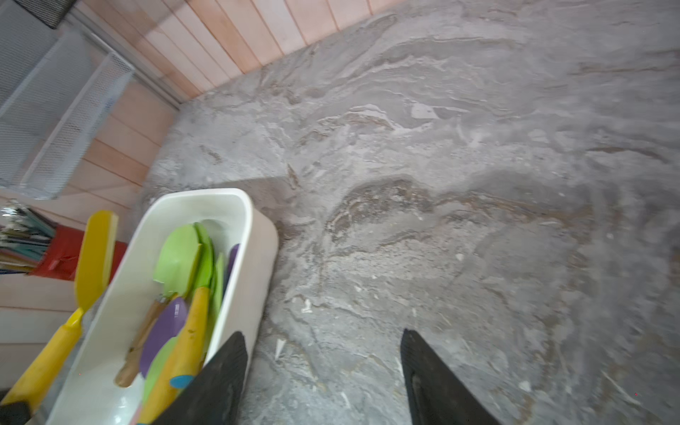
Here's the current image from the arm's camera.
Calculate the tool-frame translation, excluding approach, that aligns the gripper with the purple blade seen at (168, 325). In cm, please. The in-plane displacement from the gripper axis to the purple blade seen at (168, 325) amounts to 21.5 cm to the left and 18.7 cm down.
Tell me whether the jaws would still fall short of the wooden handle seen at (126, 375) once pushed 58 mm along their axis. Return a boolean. True
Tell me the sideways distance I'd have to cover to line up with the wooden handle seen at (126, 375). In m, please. 0.258 m to the left to line up with the wooden handle seen at (126, 375).
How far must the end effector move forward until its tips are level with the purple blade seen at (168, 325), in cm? That'd be 15.9 cm.
